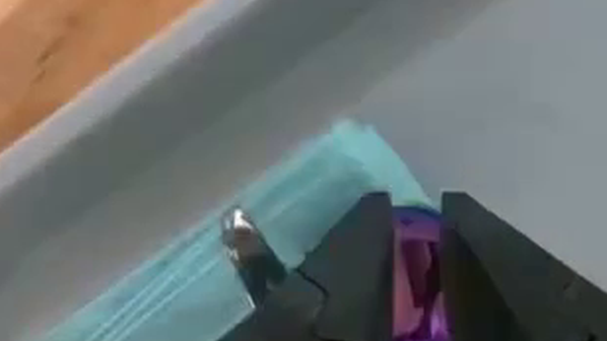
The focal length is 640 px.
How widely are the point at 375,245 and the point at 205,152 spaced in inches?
3.81

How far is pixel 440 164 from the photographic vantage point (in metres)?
0.167

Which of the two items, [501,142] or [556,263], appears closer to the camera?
[556,263]

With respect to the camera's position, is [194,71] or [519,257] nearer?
[519,257]

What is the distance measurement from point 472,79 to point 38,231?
120 millimetres

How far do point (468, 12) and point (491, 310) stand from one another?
0.345ft

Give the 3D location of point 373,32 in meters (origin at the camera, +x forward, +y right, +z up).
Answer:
(0.163, 0.018, 0.036)

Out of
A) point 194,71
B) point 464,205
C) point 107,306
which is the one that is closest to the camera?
point 464,205

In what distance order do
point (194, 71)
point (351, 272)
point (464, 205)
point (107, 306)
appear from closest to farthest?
point (351, 272) < point (464, 205) < point (194, 71) < point (107, 306)

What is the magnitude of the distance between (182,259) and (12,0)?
87 millimetres

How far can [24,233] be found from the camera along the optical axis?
6.87 inches

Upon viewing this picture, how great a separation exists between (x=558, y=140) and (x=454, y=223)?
8.3 cm

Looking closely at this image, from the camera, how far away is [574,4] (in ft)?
0.512

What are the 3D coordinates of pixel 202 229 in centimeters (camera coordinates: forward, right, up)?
(17.7, -2.7, -1.5)

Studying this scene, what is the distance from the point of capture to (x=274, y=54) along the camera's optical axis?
162 millimetres

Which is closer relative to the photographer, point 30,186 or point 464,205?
point 464,205

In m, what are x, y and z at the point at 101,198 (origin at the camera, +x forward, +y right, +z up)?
(0.175, -0.053, -0.007)

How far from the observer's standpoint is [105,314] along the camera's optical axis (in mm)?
182

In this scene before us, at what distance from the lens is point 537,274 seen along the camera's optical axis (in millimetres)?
73

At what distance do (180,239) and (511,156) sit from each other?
91 mm

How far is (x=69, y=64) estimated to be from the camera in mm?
184

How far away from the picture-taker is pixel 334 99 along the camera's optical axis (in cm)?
16.8

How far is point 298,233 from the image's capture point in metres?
0.169
